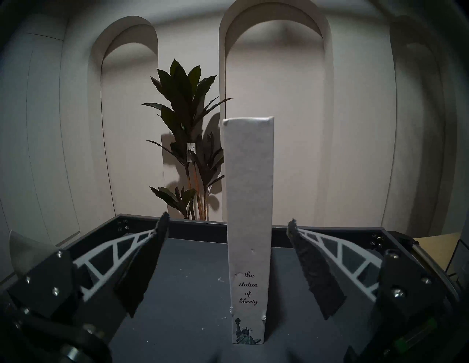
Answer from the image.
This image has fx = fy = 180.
Q: Looking at the picture, what's the actual width of the white book, in inches? Reply in plain English.
A: Somewhere near 1.6 inches.
